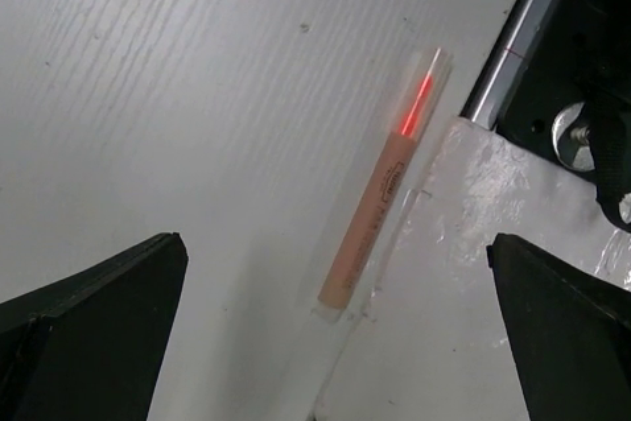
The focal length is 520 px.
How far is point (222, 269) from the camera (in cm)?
21.0
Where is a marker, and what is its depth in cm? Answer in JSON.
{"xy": [431, 70], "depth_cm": 21.3}
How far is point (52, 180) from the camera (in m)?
0.199
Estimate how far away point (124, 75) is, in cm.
19.8
